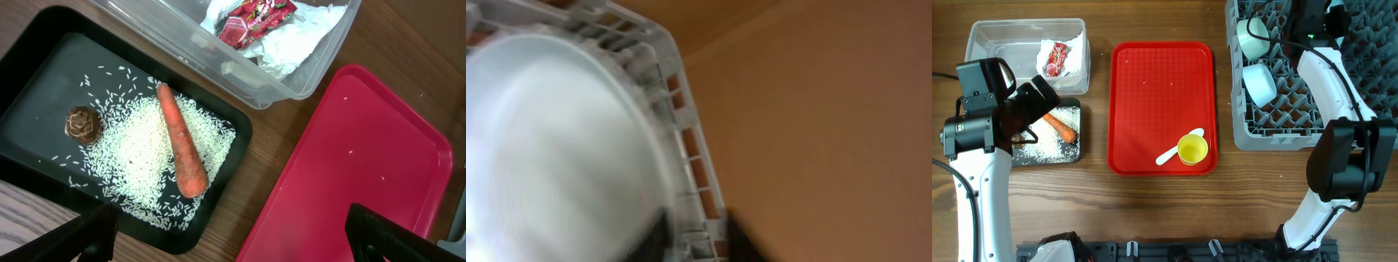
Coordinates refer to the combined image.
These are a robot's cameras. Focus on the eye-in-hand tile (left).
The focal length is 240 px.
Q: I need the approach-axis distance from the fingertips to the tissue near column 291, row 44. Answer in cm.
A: 25.5 cm
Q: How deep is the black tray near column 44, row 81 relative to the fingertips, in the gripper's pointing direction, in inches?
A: 7.9 in
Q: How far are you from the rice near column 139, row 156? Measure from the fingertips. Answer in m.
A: 0.232 m
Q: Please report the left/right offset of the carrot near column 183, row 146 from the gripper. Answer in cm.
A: 6.0 cm left
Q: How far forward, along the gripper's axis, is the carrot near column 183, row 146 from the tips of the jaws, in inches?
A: 7.0 in
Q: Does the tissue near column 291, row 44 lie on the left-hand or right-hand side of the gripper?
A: Right
